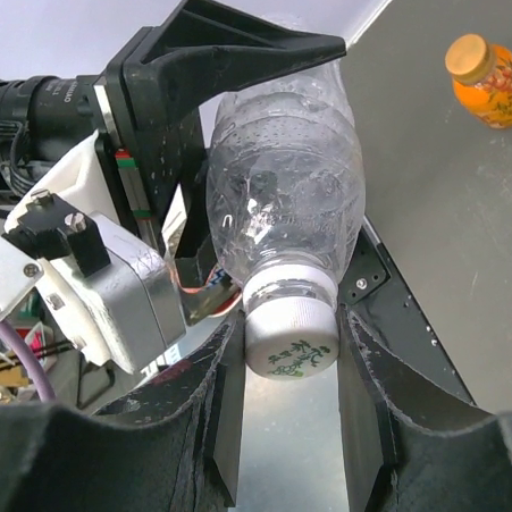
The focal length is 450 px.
**Question:** Someone who gets it right says the bottle seen at 494,86 is on which side of the gripper in the camera view, right or left?
**Answer:** Right

**Question:** After a horizontal flip of the image, would the bottle seen at 494,86 sit on the left side of the cap seen at 292,335?
**Answer:** Yes

